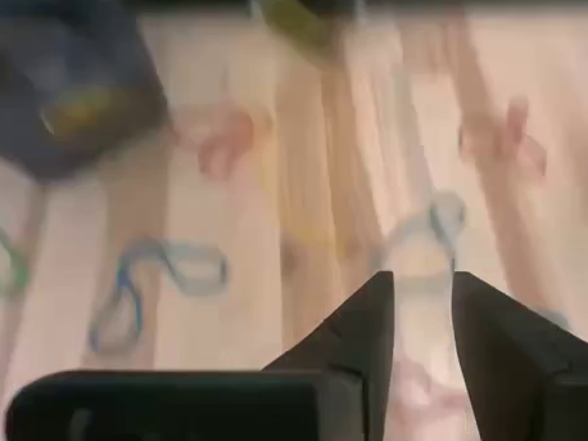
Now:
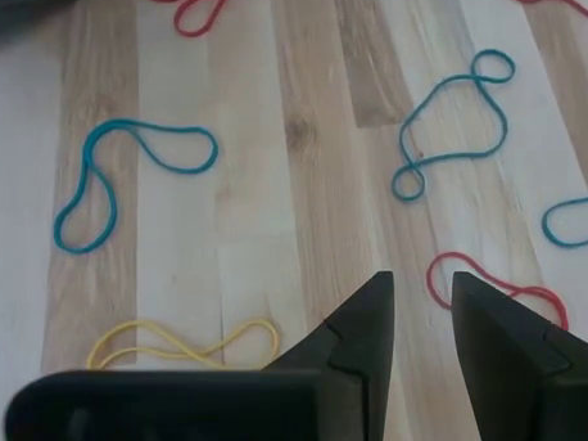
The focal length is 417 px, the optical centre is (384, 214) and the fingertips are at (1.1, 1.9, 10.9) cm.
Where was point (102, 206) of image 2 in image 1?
[130, 312]
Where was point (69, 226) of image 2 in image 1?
[101, 327]
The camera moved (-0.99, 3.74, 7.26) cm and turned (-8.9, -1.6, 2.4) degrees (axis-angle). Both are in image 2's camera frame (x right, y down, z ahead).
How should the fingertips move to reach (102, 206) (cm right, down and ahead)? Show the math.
Same point in image 1: (130, 312)
Lens distortion: small
Corrected for the turn = (130, 312) rotated by (8.9, 1.6, -2.4) degrees = (155, 254)
Shift in x = 155 - 102 = 53 px
Pixels from centre = 155 - 384 = -229 px
Depth = (focal length · move right - pixels from centre · move ahead) / shift = (417 · (-0.99) - (-229) · 7.26) / 53 = (-412.83 - (-1662.54)) / 53 = 1249.71 / 53 = 23.6 cm
Right of the camera ≈ -16.2 cm
Down from the camera ≈ -0.5 cm
From the fingertips = (right, down, depth) - fingertips = (-16.2, -0.5, 23.6) - (1.1, 1.9, 10.9) = (-17.3, -2.4, 12.7) cm
Between the fingers? no
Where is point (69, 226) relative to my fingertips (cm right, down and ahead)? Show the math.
Same point in image 1: (101, 327)
Lens distortion: small
Corrected for the turn = (101, 327) rotated by (8.9, 1.6, -2.4) degrees = (129, 269)
Shift in x = 129 - 69 = 60 px
Pixels from centre = 129 - 384 = -255 px
Depth = (focal length · move right - pixels from centre · move ahead) / shift = (417 · (-0.99) - (-255) · 7.26) / 60 = (-412.83 - (-1851.3)) / 60 = 1438.47 / 60 = 24.0 cm
Right of the camera ≈ -18.4 cm
Down from the camera ≈ 0.7 cm
From the fingertips = (right, down, depth) - fingertips = (-18.4, 0.7, 24.0) - (1.1, 1.9, 10.9) = (-19.5, -1.2, 13.1) cm
Between the fingers? no
